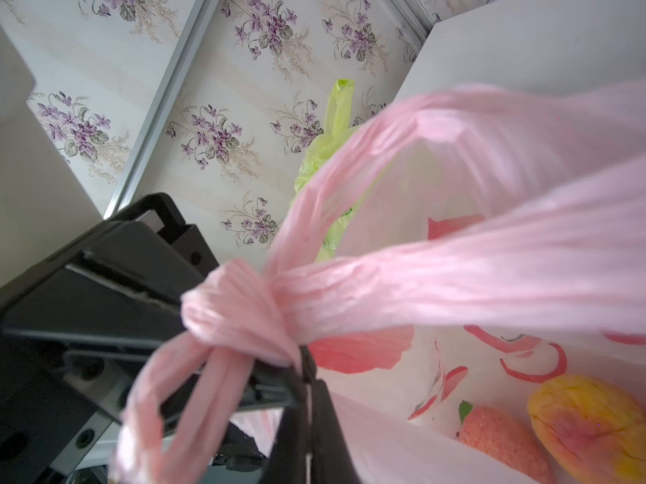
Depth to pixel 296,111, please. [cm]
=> Approximately 59.2 cm
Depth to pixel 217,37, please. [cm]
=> Approximately 48.3 cm
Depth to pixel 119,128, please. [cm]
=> Approximately 46.5 cm
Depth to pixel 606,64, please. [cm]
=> Approximately 31.5 cm
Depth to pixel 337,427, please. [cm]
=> Approximately 7.3 cm
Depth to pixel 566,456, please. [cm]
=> Approximately 18.0 cm
